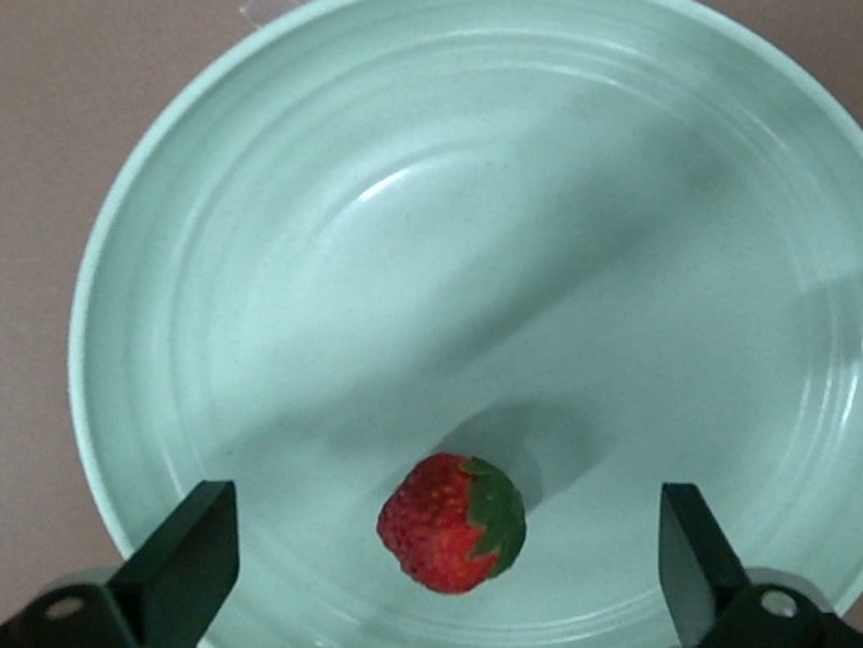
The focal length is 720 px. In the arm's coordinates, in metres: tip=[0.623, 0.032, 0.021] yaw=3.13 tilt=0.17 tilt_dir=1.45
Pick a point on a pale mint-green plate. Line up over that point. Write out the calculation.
Pale mint-green plate: at (509, 144)
Spot straight below the gripper: (453, 484)
Offset right in the image ≈ 0.015 m
Offset up in the image ≈ 0.077 m
Image right, in the arm's axes = (cos(yaw), sin(yaw)) = (cos(3.13), sin(3.13)) = (-1.000, 0.012)
Image up, in the arm's axes = (-sin(yaw), cos(yaw)) = (-0.012, -1.000)
Move = offset right · image right + offset up · image up = 0.015 · (-1.000, 0.012) + 0.077 · (-0.012, -1.000) = (-0.016, -0.077) m
Goal = tip + move = (0.623, 0.032) + (-0.016, -0.077) = (0.607, -0.045) m
Length of the move = √((-0.016)² + (-0.077)²) = 0.079 m
Already lined up (within 0.02 m)? 0.079 ≥ 0.02, so no
